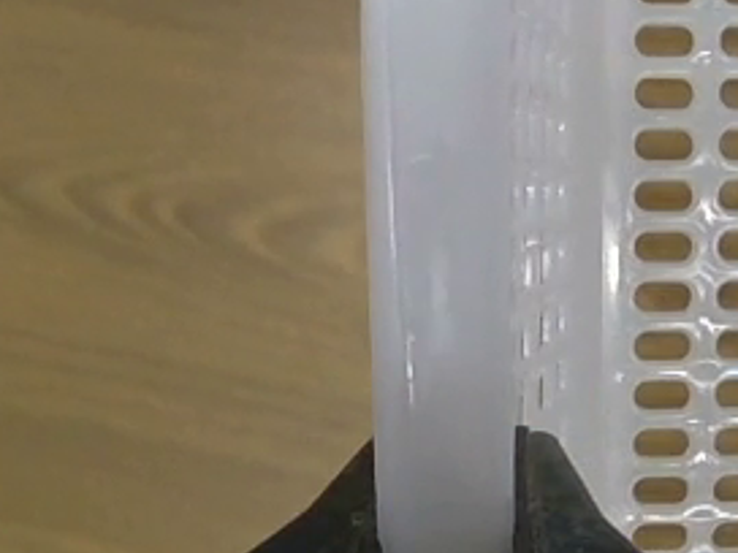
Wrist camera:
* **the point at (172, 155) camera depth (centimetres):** 26.7
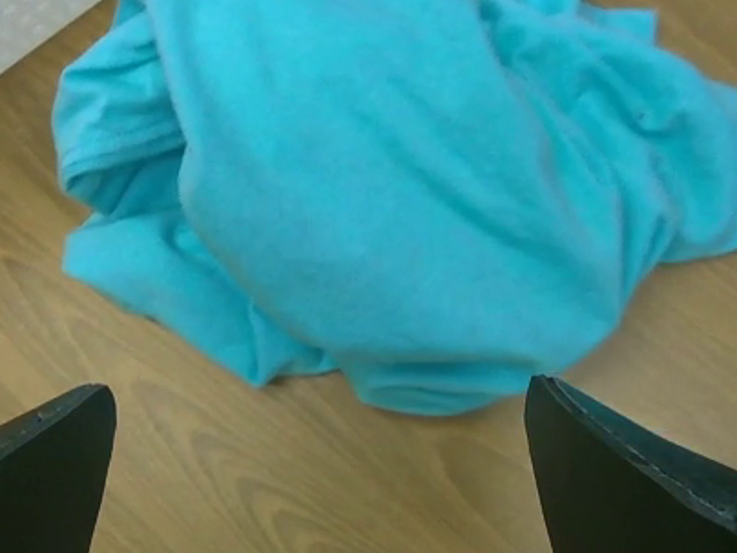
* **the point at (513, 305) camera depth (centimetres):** 25.2
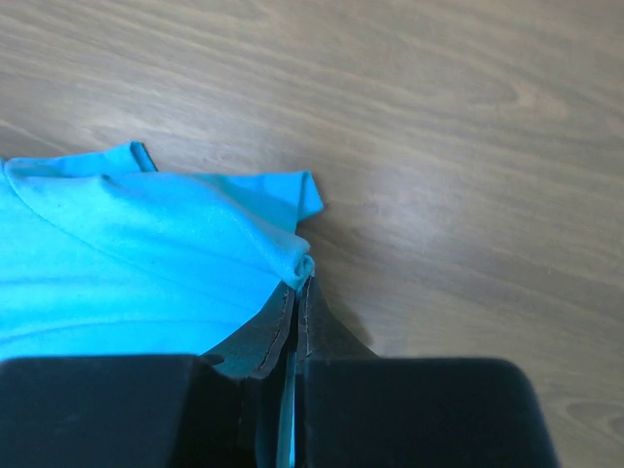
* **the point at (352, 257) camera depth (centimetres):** 23.4
